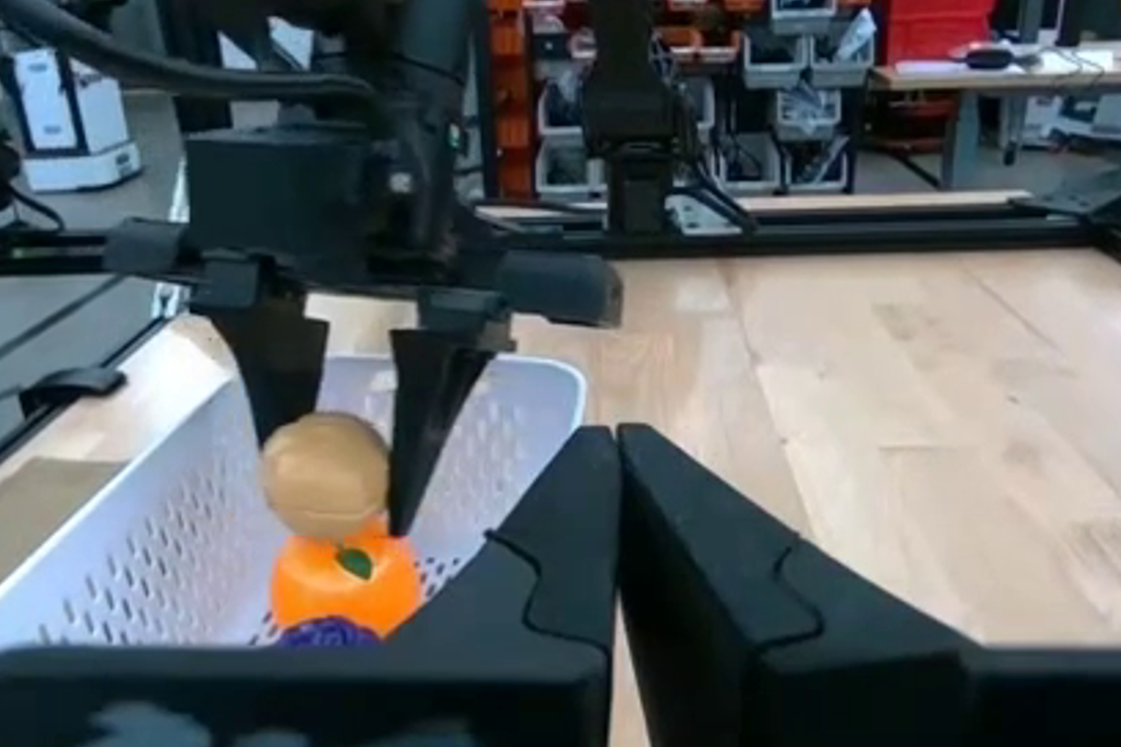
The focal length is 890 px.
Prompt: Work out how far the round orange toy fruit near (350,580) is from the camera's viewpoint. Roughly is fine.
Response: 30 cm

Prompt: Wider than 9 cm? I mean the tan potato. Return a boolean.
Response: false

Prompt: In this picture, how far from the camera is the white basket near (149,575)? Roughly is fine.
Response: 30 cm

Prompt: What depth would a depth sensor at the camera report for the tan potato? Roughly is fine.
Response: 29 cm

